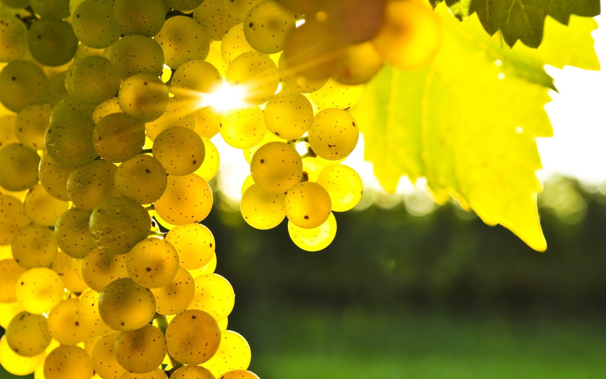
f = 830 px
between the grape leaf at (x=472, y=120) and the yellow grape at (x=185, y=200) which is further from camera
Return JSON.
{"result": "grape leaf"}

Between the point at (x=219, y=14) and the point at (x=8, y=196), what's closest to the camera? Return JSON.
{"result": "point at (x=219, y=14)"}

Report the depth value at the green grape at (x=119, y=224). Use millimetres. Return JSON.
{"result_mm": 197}

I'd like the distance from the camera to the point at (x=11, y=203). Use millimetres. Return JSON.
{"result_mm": 252}

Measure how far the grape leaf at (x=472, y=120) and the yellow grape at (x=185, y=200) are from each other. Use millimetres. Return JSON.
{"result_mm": 91}

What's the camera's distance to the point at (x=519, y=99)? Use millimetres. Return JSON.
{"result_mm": 247}

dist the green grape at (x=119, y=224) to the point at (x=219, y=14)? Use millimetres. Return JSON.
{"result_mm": 62}

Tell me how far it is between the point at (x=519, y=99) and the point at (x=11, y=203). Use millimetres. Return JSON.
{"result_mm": 156}

